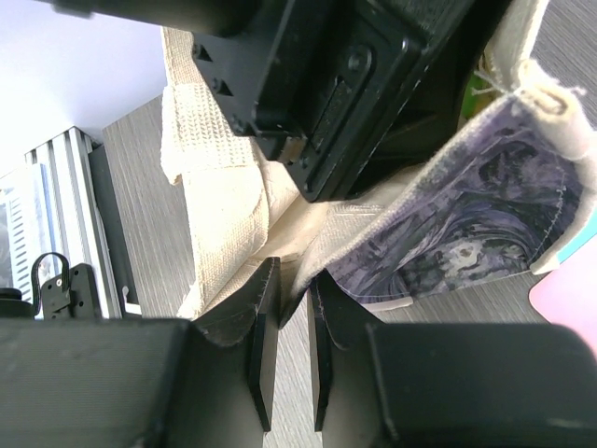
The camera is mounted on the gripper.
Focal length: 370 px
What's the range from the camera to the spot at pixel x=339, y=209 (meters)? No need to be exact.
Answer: Approximately 0.12 metres.
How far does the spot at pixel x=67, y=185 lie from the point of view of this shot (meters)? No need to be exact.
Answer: Approximately 0.49 metres.
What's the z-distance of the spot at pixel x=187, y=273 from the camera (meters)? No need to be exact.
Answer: Approximately 0.40 metres.
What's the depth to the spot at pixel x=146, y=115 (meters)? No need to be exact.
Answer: Approximately 0.49 metres.
